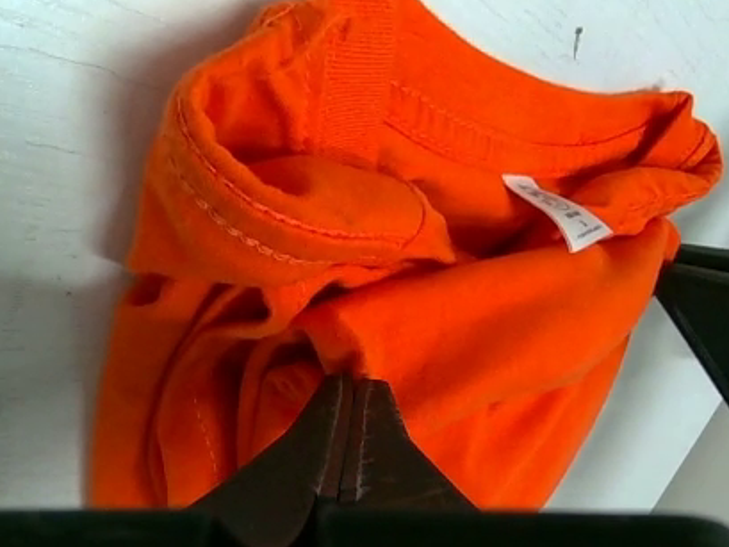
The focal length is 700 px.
Input: What depth does the camera see pixel column 6, row 298 at? [m]
Output: about 0.130m
Input: Check: pixel column 437, row 104 nearer than 0.4m to camera?
Output: yes
Input: How far do you reckon pixel column 50, row 22 is from pixel column 476, row 375? [m]
Output: about 0.132m
Input: How much farther away does pixel column 710, row 243 sit than pixel column 476, row 375? [m]
Output: about 0.219m
Input: For this image, determine the depth of pixel column 50, row 22. [m]
Output: about 0.114m
Input: how far between pixel column 437, row 104 and pixel column 710, row 243
[m]
Output: about 0.301m
